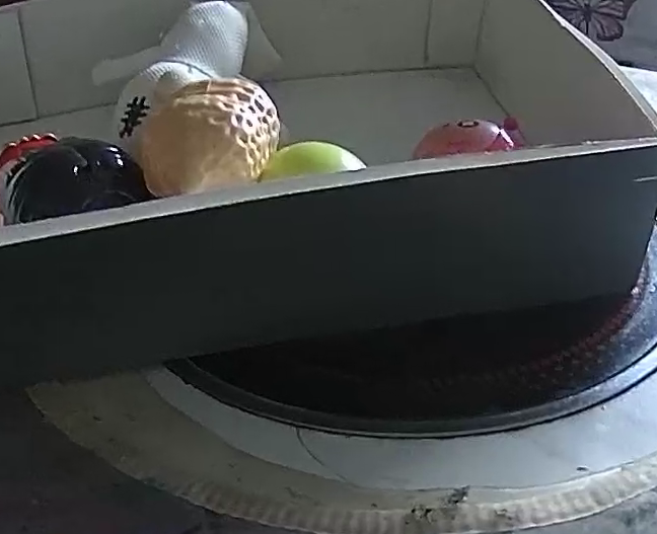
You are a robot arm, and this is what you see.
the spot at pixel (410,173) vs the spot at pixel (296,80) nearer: The spot at pixel (410,173)
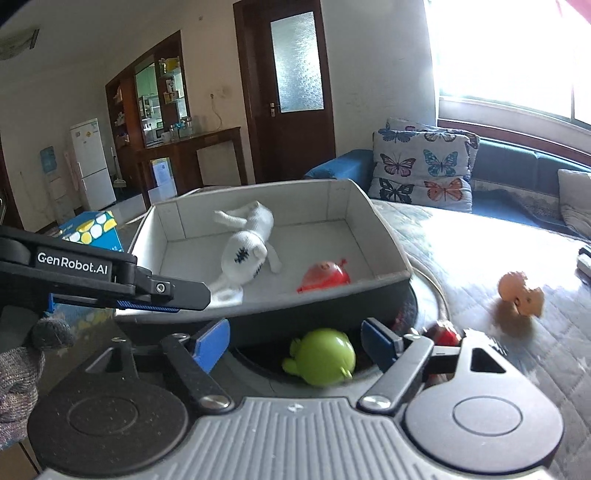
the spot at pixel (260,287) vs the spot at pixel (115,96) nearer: The spot at pixel (260,287)
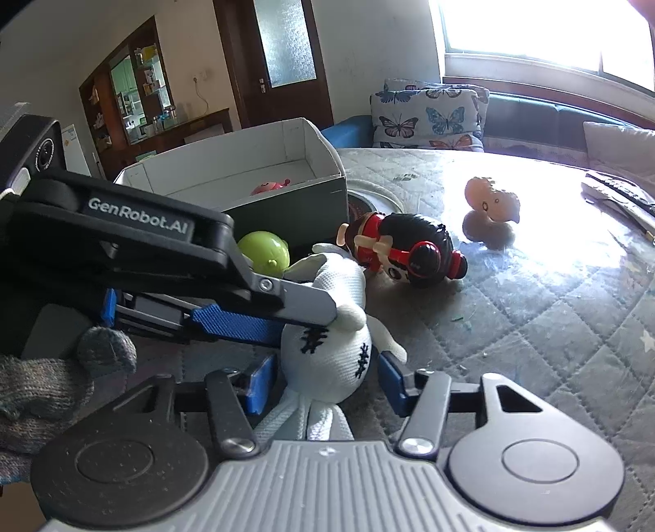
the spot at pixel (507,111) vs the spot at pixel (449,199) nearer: The spot at pixel (449,199)
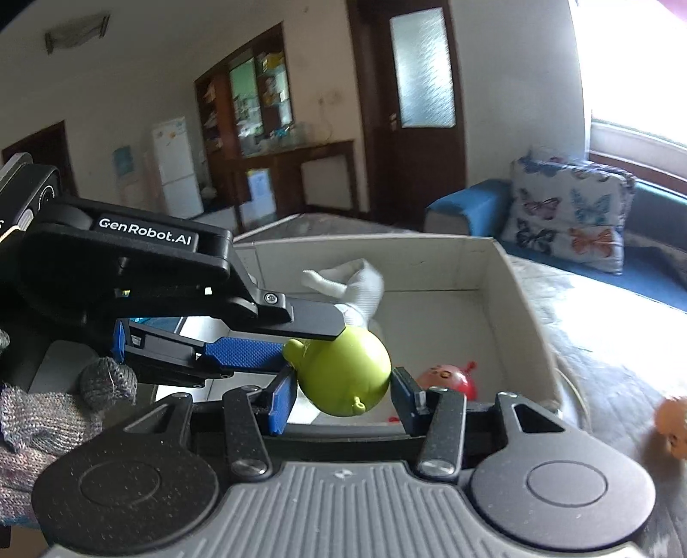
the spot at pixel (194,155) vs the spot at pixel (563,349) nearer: The spot at pixel (563,349)
